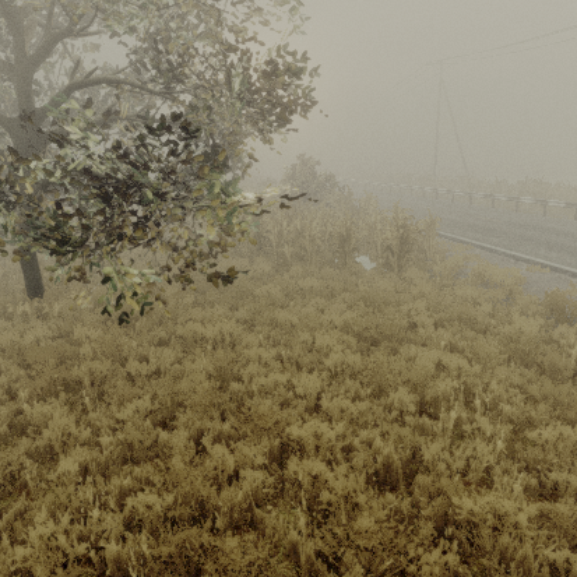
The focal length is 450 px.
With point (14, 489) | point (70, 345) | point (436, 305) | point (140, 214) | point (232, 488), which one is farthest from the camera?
point (140, 214)

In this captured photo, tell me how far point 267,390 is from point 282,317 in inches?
98.2

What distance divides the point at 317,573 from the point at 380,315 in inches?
236

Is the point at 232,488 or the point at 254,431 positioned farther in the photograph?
the point at 254,431

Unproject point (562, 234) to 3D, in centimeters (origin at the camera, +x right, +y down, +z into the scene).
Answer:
(1041, -220, 1793)

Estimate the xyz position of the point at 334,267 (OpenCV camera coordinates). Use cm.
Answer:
(139, -72, 1415)

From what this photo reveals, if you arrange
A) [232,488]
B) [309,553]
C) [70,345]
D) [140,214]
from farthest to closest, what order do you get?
[140,214] > [70,345] > [232,488] > [309,553]

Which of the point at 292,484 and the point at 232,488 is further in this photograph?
the point at 292,484

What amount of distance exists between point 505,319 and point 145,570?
26.6 ft

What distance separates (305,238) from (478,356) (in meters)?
7.43

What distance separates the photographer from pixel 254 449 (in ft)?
17.0

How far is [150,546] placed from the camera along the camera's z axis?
4220mm

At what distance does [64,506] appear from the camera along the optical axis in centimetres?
462

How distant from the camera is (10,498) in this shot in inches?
201

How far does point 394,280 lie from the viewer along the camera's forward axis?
1233 cm

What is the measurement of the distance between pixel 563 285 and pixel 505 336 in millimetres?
4803

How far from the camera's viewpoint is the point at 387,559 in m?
4.01

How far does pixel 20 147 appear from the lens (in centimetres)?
938

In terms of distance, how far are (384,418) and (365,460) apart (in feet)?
3.64

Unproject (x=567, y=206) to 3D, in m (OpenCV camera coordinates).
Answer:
(13.39, -4.12, 22.45)

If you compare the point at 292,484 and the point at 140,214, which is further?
the point at 140,214

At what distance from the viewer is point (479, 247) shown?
1674 cm

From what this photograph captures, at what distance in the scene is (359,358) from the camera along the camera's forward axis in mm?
7305
